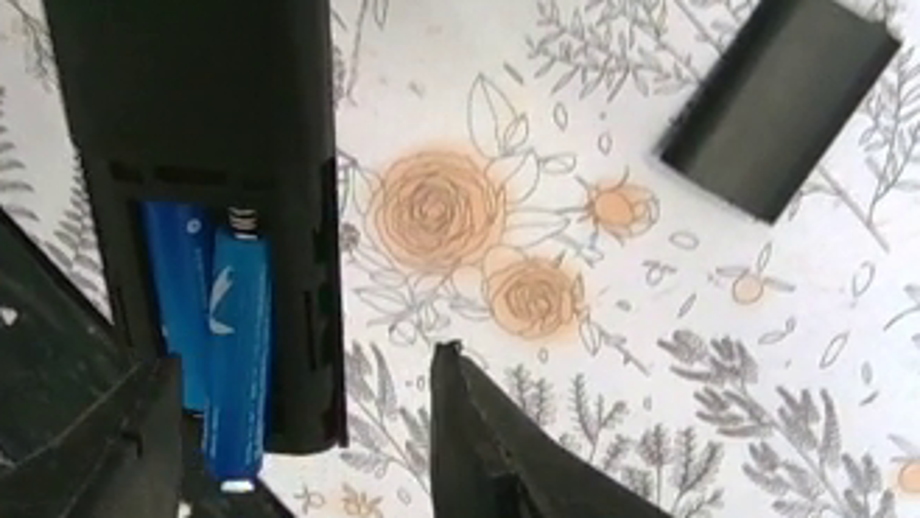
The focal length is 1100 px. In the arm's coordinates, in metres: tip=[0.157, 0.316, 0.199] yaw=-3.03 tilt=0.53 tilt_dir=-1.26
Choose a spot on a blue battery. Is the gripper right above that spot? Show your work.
Blue battery: pixel (177, 231)
Where the gripper would land: (325, 310)
Offset right in the picture ≈ -0.022 m
Offset up in the picture ≈ 0.013 m
Picture right, in the arm's axes = (cos(yaw), sin(yaw)) = (cos(-3.03), sin(-3.03)) = (-0.994, -0.111)
Picture up, in the arm's axes = (-sin(yaw), cos(yaw)) = (0.111, -0.994)
Move = offset right × picture right + offset up × picture up = -0.022 × (-0.994, -0.111) + 0.013 × (0.111, -0.994) = (0.023, -0.010) m
Target = tip + move = (0.157, 0.316) + (0.023, -0.010) = (0.180, 0.306) m
Distance to move = √(0.023² + (-0.010)²) = 0.025 m
Lined up (within 0.02 m)? 0.025 ≥ 0.02, so no
